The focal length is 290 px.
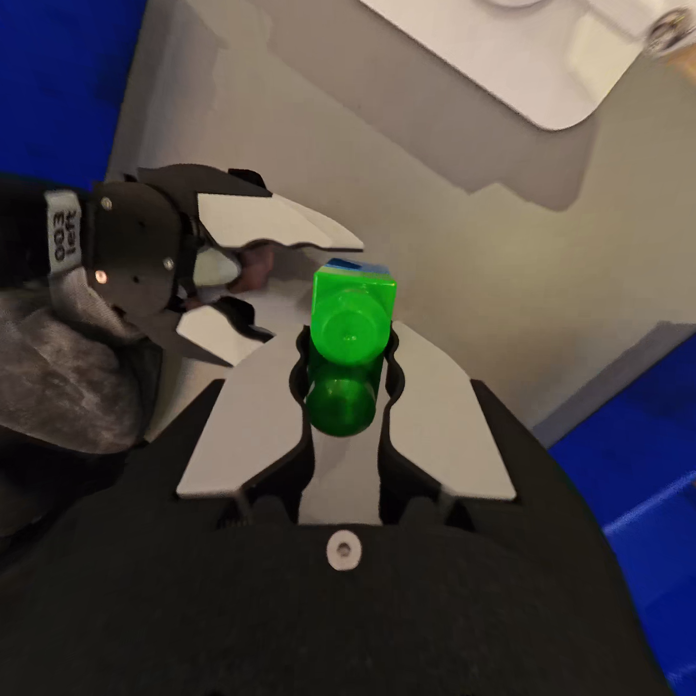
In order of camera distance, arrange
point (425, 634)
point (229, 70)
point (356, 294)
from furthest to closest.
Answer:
point (229, 70) > point (356, 294) > point (425, 634)

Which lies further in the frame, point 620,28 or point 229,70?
point 229,70

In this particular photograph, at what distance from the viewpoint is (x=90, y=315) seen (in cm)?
25.6

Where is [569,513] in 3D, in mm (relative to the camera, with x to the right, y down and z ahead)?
(44, 33, 59)

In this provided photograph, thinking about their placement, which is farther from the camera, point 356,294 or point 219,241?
point 219,241

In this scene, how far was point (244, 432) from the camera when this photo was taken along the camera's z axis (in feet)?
0.245

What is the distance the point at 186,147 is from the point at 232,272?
17.6 centimetres

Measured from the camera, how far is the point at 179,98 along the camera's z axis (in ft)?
0.891

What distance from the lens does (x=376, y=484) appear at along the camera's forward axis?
1.056 ft

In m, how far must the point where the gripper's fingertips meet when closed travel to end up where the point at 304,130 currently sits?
0.222

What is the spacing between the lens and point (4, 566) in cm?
29.0

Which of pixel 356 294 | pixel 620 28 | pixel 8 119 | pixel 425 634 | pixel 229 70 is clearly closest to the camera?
pixel 425 634

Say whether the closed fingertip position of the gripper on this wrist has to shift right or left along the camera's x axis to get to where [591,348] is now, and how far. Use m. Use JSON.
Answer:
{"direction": "right", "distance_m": 0.216}

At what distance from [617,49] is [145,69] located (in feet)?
1.280

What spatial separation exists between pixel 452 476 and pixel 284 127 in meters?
0.312

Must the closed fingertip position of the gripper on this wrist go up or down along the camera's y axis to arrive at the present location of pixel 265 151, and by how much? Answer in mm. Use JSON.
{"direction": "up", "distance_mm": 172}

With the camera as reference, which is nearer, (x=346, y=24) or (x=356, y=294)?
(x=356, y=294)

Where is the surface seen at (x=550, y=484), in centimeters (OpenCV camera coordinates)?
(4.4, 3.0, 6.4)

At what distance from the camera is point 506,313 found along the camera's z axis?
265 mm

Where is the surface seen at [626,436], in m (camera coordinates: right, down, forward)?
(0.211, 0.067, 0.221)

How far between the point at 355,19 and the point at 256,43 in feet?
0.284

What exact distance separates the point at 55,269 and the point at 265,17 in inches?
10.70

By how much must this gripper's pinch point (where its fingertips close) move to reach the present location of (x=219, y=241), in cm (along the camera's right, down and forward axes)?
(-7.1, -5.0, 1.9)

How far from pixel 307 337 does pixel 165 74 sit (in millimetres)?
325

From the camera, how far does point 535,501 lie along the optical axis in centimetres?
6.0

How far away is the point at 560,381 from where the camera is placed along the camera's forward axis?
26.9 cm

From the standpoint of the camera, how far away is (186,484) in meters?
0.063
